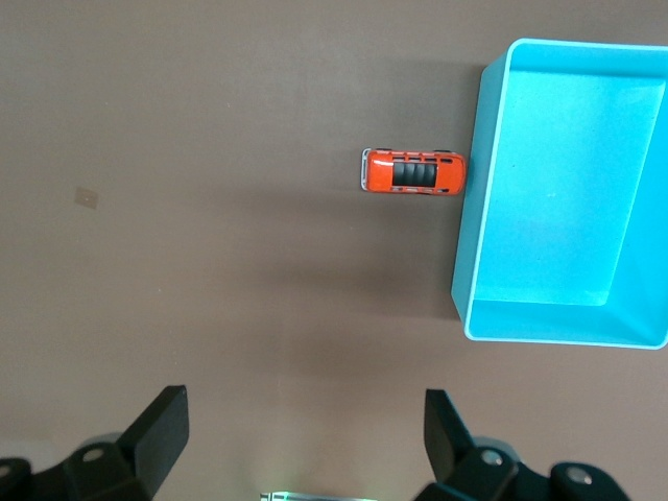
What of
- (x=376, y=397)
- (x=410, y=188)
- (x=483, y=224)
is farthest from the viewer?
(x=376, y=397)

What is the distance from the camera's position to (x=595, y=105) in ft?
1.61

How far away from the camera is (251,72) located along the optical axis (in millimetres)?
483

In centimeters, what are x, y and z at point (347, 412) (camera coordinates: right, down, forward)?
(1.6, 24.7, 62.0)

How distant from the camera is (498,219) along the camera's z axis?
1.747ft

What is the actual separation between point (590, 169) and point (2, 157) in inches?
29.69

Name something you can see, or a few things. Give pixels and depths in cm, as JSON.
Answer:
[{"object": "box", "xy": [475, 209], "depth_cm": 46.3}, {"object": "bus", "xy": [414, 172], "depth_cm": 46.4}]

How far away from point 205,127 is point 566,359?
599mm

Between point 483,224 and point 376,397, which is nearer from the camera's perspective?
point 483,224

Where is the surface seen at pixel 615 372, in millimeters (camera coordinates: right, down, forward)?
(415, 179, 595)

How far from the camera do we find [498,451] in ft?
0.35

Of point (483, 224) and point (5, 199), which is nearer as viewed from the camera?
point (483, 224)

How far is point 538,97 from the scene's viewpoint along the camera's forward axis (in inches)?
19.21

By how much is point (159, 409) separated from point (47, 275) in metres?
0.56

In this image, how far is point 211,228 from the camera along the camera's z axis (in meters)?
0.54

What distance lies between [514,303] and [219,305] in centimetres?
41.2

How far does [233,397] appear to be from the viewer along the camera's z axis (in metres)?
0.61

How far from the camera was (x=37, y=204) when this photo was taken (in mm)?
532
